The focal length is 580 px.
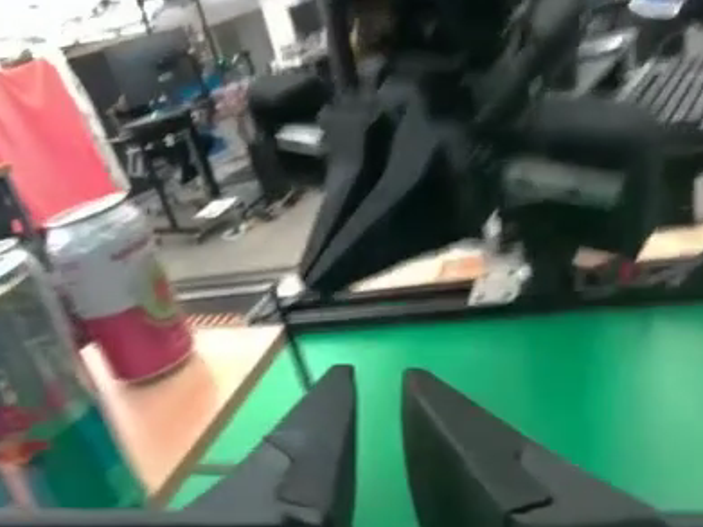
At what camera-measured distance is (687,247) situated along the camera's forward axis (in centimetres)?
66.6

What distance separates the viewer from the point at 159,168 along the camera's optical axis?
15.014ft

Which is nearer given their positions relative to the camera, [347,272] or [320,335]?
[347,272]

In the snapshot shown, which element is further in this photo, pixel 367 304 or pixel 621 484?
pixel 367 304

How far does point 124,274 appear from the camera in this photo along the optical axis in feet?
1.201

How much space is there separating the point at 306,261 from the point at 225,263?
3.558m

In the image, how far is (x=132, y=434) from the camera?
341 mm

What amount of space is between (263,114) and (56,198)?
5.219 meters

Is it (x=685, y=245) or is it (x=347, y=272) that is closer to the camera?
(x=347, y=272)

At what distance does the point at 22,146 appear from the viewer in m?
4.634

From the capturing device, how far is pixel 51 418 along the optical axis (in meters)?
0.241

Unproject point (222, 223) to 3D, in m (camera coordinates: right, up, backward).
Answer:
(-0.984, 0.297, -4.389)

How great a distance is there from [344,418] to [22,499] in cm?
23.3

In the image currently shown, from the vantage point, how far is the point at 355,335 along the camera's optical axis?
69.9 cm

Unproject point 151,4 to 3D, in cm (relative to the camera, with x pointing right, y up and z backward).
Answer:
(-168.3, 217.5, -489.8)

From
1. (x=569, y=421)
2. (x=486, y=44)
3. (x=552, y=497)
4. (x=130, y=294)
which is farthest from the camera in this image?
(x=569, y=421)

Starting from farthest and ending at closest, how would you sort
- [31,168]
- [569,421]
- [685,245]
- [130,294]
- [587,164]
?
[31,168], [685,245], [569,421], [130,294], [587,164]

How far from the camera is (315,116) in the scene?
0.907 feet

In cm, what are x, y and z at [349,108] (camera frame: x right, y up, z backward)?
(-0.1, 6.5, -24.9)

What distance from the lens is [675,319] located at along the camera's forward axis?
22.01 inches

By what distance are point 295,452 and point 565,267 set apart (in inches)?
24.27

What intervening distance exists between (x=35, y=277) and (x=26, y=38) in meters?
5.378

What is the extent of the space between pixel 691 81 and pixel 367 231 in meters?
0.995
